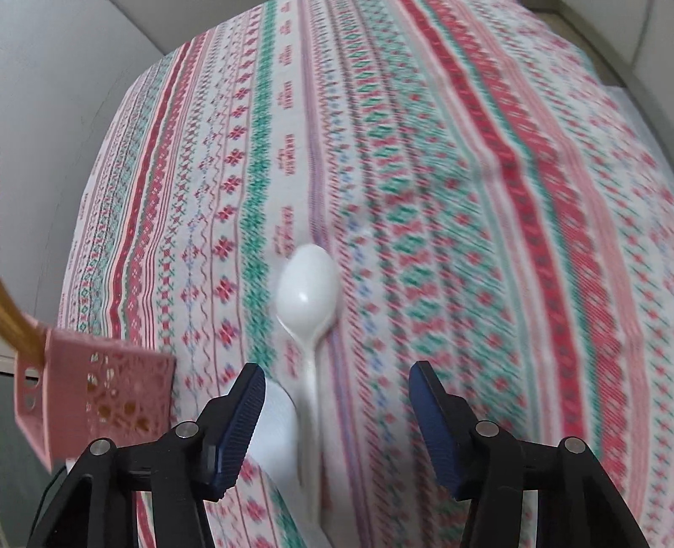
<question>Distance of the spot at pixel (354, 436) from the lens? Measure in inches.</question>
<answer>5.8 inches</answer>
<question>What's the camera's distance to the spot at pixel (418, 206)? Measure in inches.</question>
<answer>6.5 inches</answer>
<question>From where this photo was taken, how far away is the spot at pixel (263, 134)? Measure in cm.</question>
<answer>22.3 centimeters</answer>
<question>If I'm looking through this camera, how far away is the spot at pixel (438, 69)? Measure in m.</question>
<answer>0.189 meters</answer>
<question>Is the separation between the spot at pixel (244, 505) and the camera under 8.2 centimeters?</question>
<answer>no</answer>
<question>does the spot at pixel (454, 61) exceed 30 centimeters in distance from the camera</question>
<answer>no</answer>
